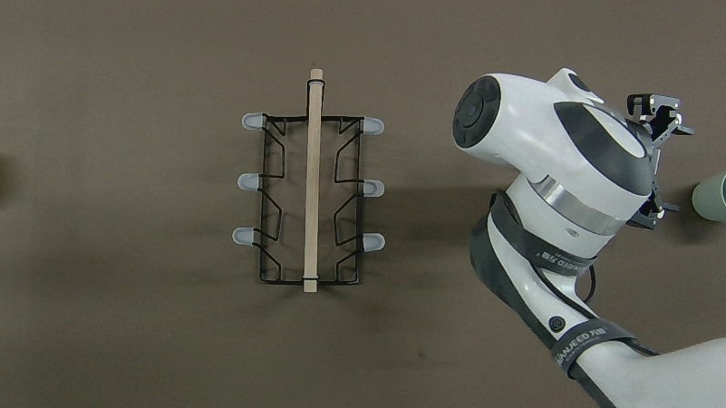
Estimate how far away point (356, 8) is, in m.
0.887
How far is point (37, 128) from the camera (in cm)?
86.8
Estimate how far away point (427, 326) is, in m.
0.839
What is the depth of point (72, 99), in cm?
87.5
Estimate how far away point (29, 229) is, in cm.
84.6
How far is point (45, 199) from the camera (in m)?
0.852
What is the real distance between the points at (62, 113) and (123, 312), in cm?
29.1
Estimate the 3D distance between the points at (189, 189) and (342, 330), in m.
0.285
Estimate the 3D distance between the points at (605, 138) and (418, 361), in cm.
43.5
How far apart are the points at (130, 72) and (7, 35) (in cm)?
18.4
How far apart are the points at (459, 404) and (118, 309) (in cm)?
47.4
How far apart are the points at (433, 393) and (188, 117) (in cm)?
50.6
